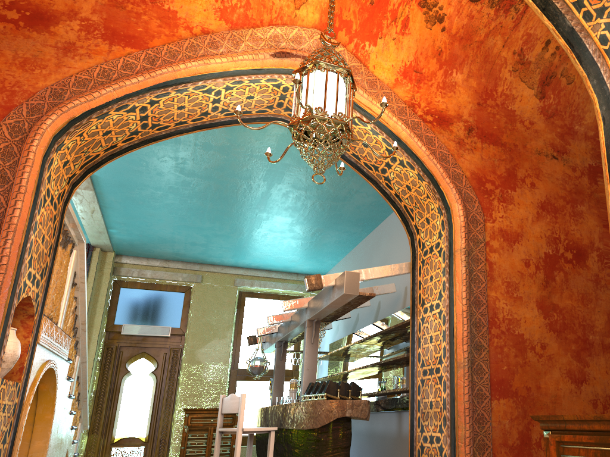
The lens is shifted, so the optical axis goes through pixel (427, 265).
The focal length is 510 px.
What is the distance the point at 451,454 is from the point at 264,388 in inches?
308

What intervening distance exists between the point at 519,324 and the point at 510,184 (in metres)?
1.62

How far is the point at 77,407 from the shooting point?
7517 mm

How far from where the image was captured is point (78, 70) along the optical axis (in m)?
4.09

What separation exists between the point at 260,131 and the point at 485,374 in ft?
13.2

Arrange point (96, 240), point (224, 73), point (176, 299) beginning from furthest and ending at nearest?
point (176, 299), point (96, 240), point (224, 73)

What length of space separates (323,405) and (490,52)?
430cm

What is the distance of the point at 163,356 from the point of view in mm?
10909

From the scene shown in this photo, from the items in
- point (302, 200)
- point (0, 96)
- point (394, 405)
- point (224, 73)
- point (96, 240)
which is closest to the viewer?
point (0, 96)

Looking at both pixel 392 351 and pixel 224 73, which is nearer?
pixel 224 73

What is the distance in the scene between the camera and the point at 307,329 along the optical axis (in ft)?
22.6

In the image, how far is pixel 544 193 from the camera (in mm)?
6014

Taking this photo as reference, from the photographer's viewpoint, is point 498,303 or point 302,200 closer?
point 498,303

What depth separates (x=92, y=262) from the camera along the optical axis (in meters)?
10.1

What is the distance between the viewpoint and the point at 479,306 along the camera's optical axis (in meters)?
5.18

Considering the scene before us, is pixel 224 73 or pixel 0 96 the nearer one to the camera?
pixel 0 96

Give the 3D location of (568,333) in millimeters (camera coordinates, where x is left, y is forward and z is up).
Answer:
(-1571, 5618, -761)

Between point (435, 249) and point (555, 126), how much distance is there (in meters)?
2.23

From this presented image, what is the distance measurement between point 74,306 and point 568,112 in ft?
21.5

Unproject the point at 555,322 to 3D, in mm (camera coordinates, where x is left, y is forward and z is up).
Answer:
(-1421, 5580, -632)

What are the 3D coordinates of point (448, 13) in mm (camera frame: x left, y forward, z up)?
(-180, 5322, 2634)

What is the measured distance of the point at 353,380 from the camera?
30.7 ft

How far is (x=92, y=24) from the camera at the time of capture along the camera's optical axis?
4.22 metres
